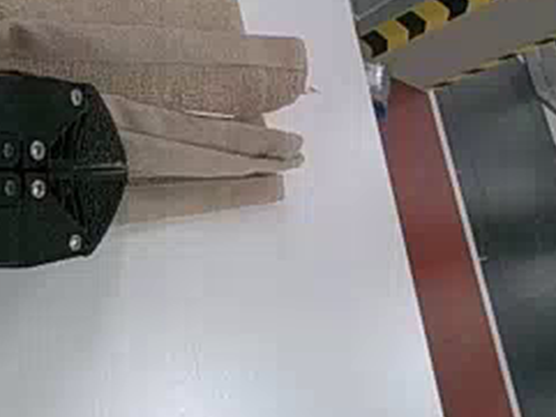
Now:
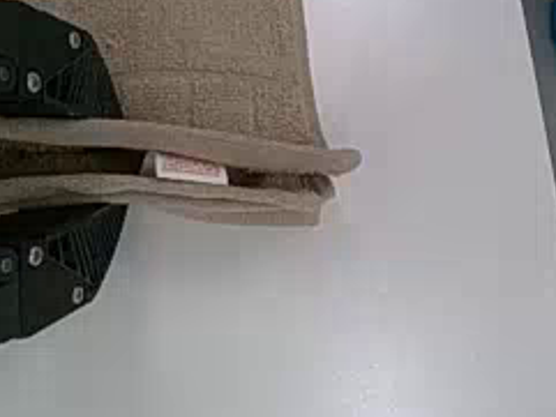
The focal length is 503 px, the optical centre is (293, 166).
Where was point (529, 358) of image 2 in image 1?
[374, 254]
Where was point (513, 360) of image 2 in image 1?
[364, 254]
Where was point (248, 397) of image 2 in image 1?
[186, 253]
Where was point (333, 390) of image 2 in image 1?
[248, 258]
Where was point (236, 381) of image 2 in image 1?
[176, 239]
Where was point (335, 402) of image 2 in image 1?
[250, 267]
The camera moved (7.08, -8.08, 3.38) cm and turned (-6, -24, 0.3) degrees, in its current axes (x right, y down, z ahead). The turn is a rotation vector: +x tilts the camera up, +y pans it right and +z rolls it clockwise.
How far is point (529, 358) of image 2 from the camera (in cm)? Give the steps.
Same point in image 1: (374, 254)
Lens distortion: small
Without the rotation = (374, 254) rotated by (6, 24, -0.3) degrees = (619, 209)
Parallax in y = 209 − 358 = -149 px
Pixels from centre = 209 − 166 = 43 px
Depth = (focal length × move down − pixels from centre × move ahead) / parallax = (503 × (-8.08) − 43 × 3.38) / (-149) = (-4064.24 − 145.34) / (-149) = -4209.58 / (-149) = 28.3 cm
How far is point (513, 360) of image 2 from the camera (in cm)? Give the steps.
Same point in image 1: (364, 254)
Lens distortion: small
Without the rotation = (364, 254) rotated by (6, 24, -0.3) degrees = (605, 209)
Parallax in y = 209 − 360 = -151 px
Pixels from centre = 209 − 166 = 43 px
Depth = (focal length × move down − pixels from centre × move ahead) / parallax = (503 × (-8.08) − 43 × 3.38) / (-151) = (-4064.24 − 145.34) / (-151) = -4209.58 / (-151) = 27.9 cm
